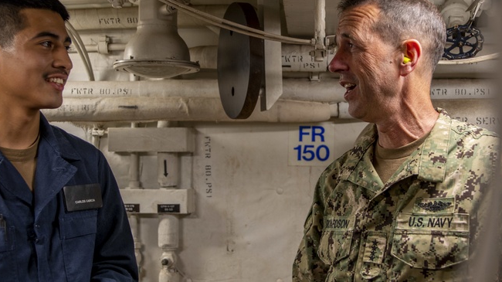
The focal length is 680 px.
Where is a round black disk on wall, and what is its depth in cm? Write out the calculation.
Location: (239, 63)
Endpoints: (238, 117), (239, 1)
Size in the image = √((239 - 238)² + (117 - 1)²) = 116 px
True size ≈ 36.6 cm
Distance = focal length · true size / size in the image = 680 · 36.6 / 116 = 214.6 cm
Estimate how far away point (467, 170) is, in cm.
153.7
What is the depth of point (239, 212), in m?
2.71
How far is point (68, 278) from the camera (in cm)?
160.3
